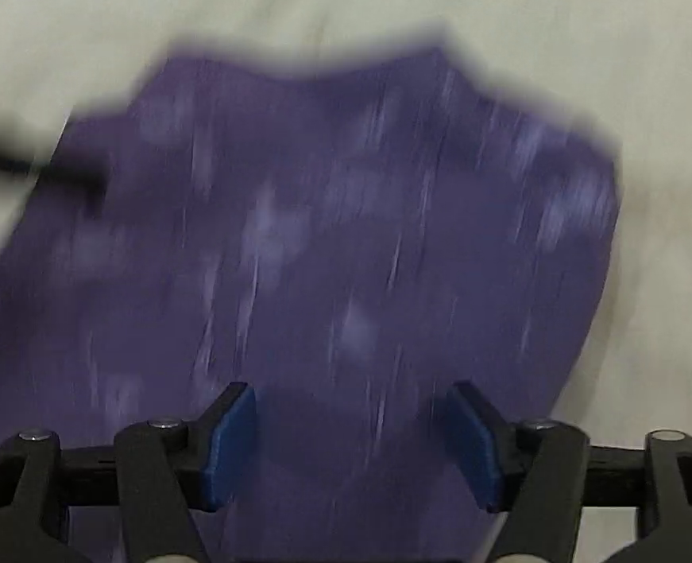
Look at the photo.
1. How far away does point (520, 540) sit from the point where this was shot? No need to be exact.
64 millimetres
2. Point (547, 99) further away than point (663, 286)?
yes
3. What's the distance to point (151, 525) from the camera position? No need to be exact.
67 millimetres
4. What depth does the camera see point (639, 65) at? No need to be exact.
330 millimetres
5. Range to point (607, 351)? No need to be exact.
247 millimetres
